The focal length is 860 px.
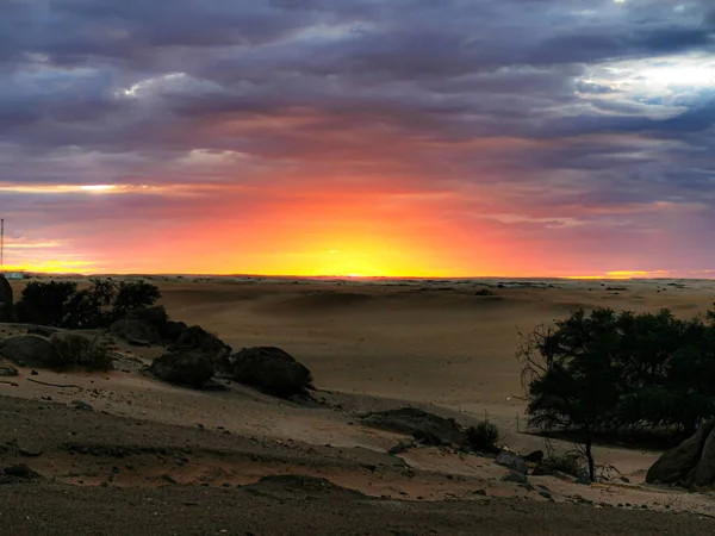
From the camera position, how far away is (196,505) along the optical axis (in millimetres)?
7668

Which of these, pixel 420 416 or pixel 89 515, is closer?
pixel 89 515

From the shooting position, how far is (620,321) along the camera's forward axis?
20.9 meters

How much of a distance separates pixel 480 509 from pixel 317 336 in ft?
110

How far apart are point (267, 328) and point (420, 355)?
505 inches

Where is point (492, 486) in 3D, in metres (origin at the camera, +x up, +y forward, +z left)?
(-2.72, 10.67, -1.68)

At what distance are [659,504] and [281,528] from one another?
574cm

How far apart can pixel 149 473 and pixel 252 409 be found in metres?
6.65

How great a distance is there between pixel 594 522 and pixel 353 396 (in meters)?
13.8

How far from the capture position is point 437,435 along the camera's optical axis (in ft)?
48.9

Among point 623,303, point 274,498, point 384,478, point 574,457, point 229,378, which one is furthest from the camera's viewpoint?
point 623,303

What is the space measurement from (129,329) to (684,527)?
16493 millimetres

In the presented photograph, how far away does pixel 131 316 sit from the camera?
78.5 feet

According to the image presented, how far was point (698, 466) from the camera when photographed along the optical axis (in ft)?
42.2

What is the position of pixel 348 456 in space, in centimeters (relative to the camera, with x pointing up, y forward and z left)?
(-253, 1151, 12)

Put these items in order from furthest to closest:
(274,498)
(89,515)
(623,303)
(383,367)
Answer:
(623,303), (383,367), (274,498), (89,515)

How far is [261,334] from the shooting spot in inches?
1704

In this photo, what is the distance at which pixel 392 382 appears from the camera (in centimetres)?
2894

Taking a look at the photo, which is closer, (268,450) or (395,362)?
(268,450)

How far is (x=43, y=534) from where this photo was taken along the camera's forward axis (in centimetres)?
632

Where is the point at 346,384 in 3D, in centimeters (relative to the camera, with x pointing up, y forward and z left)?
(-383, 2828, 37)

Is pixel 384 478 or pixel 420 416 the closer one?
pixel 384 478

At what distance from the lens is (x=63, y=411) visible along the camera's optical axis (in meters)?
11.4
